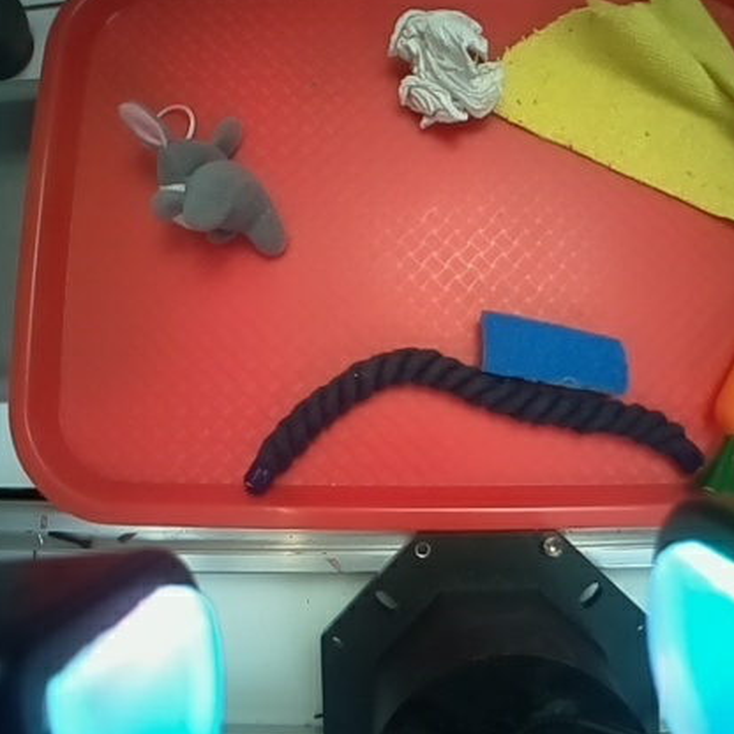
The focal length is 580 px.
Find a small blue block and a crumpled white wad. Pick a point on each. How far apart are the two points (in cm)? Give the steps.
Small blue block: pixel (554, 352), depth ≈ 27.4 cm
Crumpled white wad: pixel (441, 64), depth ≈ 27.6 cm
Gap across the image ≈ 14.8 cm
Depth gap = 27.6 - 27.4 = 0.2 cm
Straight-line distance = √(gap across the image² + depth gap²) = √(14.8² + 0.2²) = 14.8 cm
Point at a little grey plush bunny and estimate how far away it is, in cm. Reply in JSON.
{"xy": [207, 187], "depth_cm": 25.3}
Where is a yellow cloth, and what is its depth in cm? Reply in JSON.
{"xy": [662, 96], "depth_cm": 30.3}
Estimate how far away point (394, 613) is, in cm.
26.3
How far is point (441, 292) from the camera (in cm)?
29.4
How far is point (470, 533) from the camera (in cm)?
26.9
